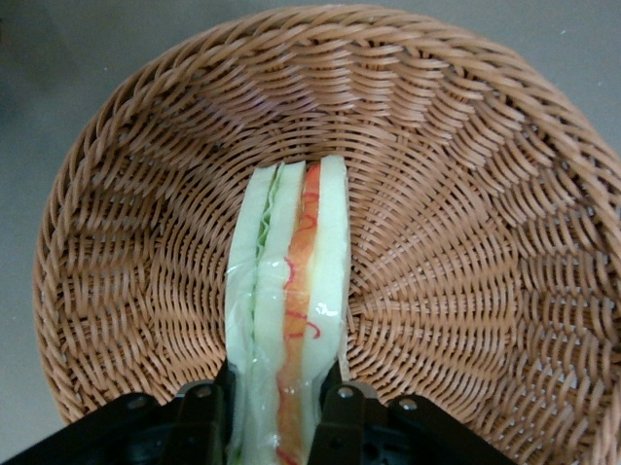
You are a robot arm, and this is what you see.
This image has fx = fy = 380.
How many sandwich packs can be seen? Just one.
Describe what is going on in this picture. A black gripper reaches in from the bottom edge, with its jaws on either side of a sandwich in clear wrapping. Behind the sandwich is a round, brown woven basket that looks otherwise empty. The basket sits on a plain grey surface.
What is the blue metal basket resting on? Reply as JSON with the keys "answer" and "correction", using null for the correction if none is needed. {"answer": "a grey surface", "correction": "The basket is brown and woven, not blue metal."}
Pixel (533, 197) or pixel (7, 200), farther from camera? Pixel (7, 200), I'd say.
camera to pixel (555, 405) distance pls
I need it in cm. About 18.6 centimetres from the camera.
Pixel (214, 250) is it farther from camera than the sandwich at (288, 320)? Yes
